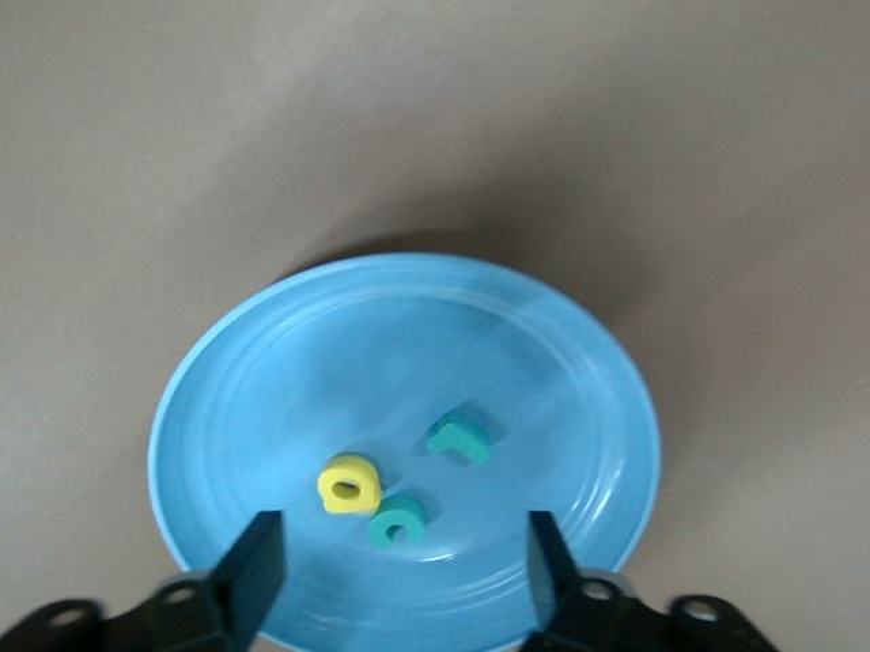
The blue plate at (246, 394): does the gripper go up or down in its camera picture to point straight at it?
up
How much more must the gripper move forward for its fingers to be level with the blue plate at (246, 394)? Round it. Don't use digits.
four centimetres
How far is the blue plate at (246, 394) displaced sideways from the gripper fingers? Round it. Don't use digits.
six centimetres left
